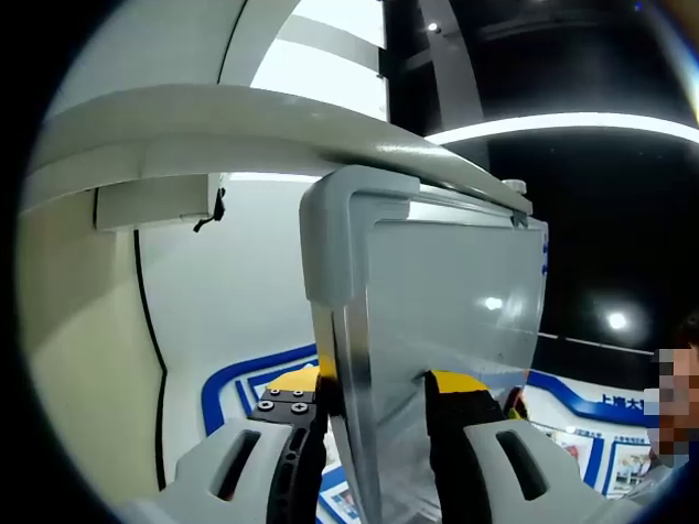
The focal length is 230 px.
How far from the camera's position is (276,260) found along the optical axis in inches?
55.41

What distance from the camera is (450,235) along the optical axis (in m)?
0.136

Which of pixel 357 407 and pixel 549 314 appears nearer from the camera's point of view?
pixel 357 407

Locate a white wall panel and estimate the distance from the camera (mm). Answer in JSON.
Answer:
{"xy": [251, 279], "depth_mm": 1321}

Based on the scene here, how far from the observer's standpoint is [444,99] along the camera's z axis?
1.756 meters

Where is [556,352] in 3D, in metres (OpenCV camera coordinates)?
(1.731, 0.776, 1.271)

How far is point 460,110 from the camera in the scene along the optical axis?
1.661 meters

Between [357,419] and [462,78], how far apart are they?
2.591m

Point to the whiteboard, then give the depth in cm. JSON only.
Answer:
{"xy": [460, 305], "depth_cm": 14.8}

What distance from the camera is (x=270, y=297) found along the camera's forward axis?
1409 mm

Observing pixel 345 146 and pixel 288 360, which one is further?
pixel 288 360

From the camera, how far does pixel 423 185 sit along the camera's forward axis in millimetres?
113

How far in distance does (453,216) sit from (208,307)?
1382mm

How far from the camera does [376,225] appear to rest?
97 millimetres

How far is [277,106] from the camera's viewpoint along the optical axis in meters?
0.065

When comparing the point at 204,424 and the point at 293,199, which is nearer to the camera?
the point at 204,424

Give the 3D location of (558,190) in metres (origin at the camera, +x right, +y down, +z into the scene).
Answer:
(1.595, -0.560, 1.190)

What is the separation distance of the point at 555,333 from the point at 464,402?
7.159 feet

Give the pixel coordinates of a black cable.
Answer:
[150, 328]
